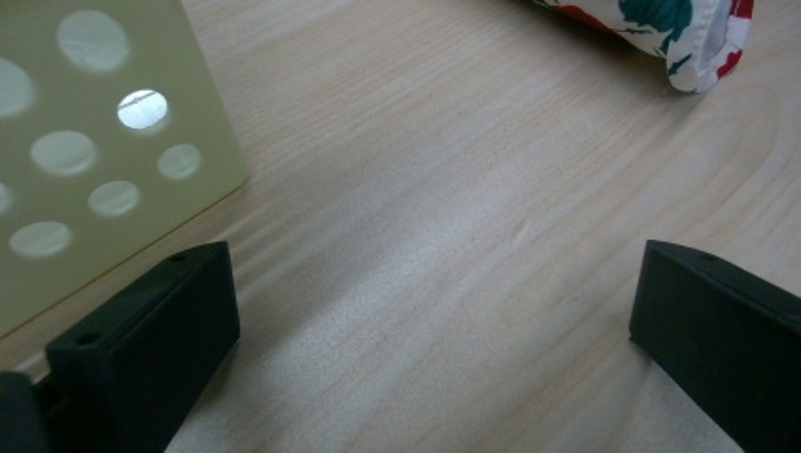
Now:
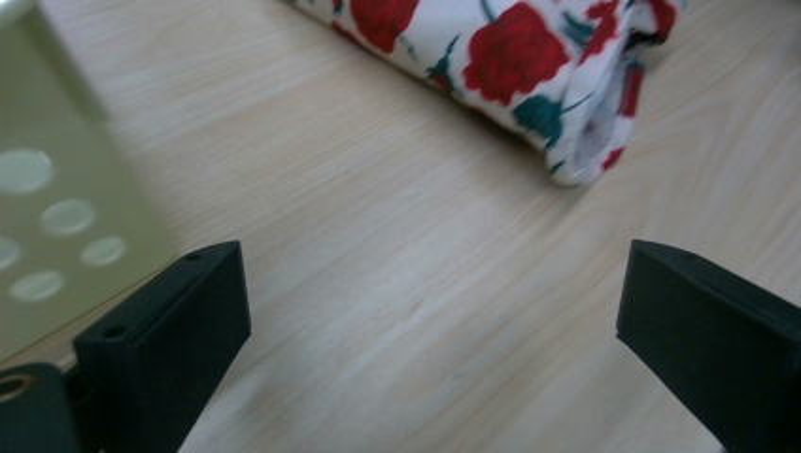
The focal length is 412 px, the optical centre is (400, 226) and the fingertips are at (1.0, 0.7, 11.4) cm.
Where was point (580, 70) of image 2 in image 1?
out of view
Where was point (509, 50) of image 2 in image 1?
out of view
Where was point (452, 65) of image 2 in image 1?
out of view
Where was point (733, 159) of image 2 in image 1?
out of view
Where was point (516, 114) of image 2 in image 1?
[626, 6]
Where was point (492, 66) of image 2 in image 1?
out of view
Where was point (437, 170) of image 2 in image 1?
[524, 83]
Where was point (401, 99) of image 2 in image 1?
[476, 8]
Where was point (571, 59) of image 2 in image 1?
out of view
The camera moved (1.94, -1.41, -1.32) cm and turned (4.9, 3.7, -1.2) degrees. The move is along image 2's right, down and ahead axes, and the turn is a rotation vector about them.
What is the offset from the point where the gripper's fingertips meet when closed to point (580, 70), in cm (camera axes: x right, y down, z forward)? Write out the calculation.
Same point in image 1: out of view, so can't triangulate
Depth ≈ 13.0 cm
Right of the camera = (x − centre x) × depth ÷ focal length = (580 − 400) × 13.0 ÷ 412 = 5.7 cm
Down from the camera = (y − centre y) × depth ÷ focal length = (70 − 226) × 13.0 ÷ 412 = -4.9 cm
From the fingertips = (right, down, depth) − fingertips = (5.7, -4.9, 13.0) − (1.0, 0.7, 11.4) = (4.7, -5.6, 1.6) cm
Between the fingers? no
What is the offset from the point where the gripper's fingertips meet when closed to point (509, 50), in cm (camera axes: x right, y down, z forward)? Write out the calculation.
Same point in image 1: out of view, so can't triangulate
Depth ≈ 14.1 cm
Right of the camera = (x − centre x) × depth ÷ focal length = (509 − 400) × 14.1 ÷ 412 = 3.7 cm
Down from the camera = (y − centre y) × depth ÷ focal length = (50 − 226) × 14.1 ÷ 412 = -6.0 cm
From the fingertips = (right, down, depth) − fingertips = (3.7, -6.0, 14.1) − (1.0, 0.7, 11.4) = (2.7, -6.7, 2.7) cm
Between the fingers? no
